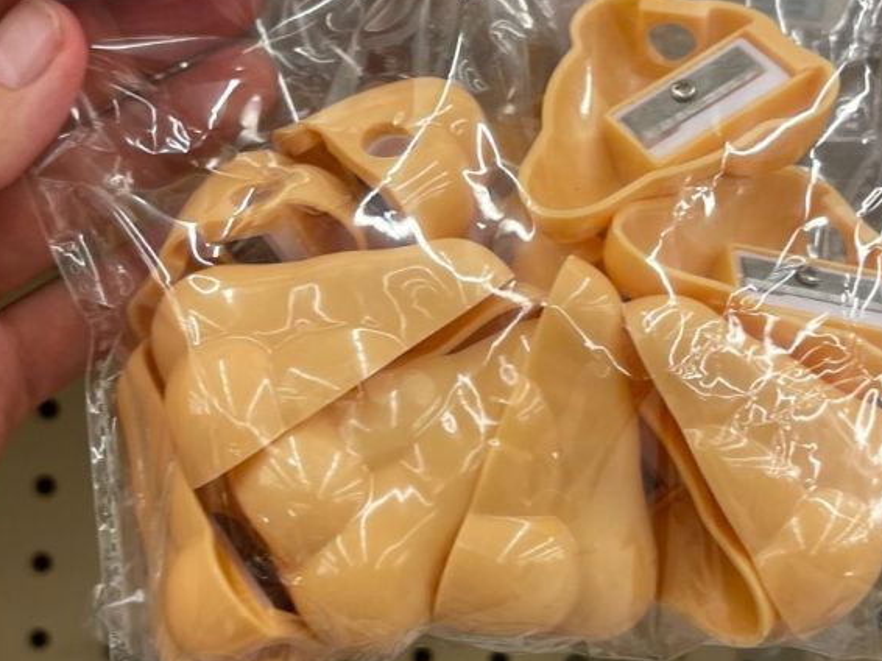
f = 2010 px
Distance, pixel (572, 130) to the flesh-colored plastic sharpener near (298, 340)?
55mm.

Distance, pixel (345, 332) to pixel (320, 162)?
36mm.

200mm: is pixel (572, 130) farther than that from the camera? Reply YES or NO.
YES.

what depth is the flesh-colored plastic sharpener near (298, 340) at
304mm.

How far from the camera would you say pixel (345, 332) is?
304mm.

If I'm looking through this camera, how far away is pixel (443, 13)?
348mm.

